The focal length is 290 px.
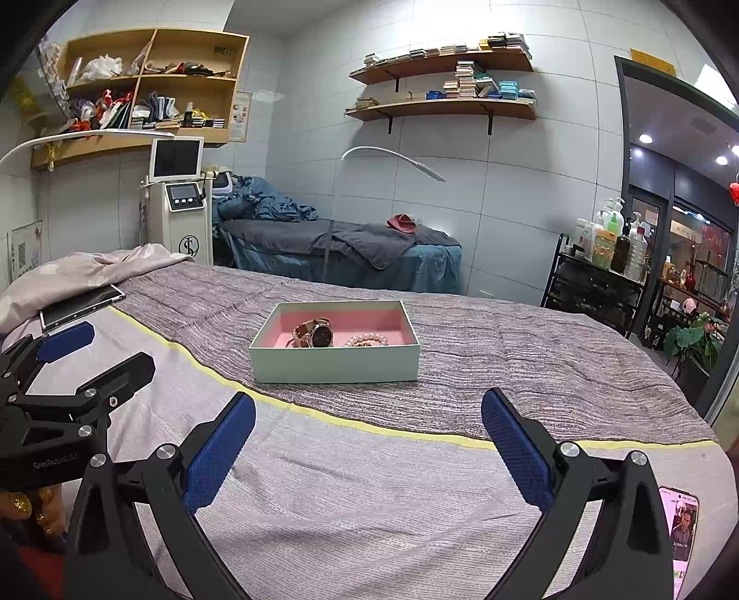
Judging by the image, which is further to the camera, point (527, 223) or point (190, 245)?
point (190, 245)

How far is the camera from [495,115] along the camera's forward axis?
3.704 feet

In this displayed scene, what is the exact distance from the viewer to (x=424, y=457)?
8.57 inches

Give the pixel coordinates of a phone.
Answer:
(684, 530)

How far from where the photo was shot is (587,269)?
2.297 ft

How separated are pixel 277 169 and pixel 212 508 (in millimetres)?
2927

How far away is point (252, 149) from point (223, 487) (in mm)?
3101

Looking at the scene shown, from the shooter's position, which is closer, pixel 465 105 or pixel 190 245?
pixel 465 105

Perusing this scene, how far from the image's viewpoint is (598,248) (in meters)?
0.67

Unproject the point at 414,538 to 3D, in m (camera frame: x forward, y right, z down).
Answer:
(0.142, 0.030, 0.151)

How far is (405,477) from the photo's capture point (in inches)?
7.86

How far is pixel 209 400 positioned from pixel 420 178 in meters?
1.64

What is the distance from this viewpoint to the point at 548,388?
293 mm

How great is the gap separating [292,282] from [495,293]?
3.763 ft

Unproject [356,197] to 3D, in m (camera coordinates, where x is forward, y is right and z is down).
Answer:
(1.909, -0.090, -0.808)

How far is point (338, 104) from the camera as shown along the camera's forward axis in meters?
1.79

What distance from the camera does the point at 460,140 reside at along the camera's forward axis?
1.31 metres

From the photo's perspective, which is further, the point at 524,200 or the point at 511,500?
the point at 524,200
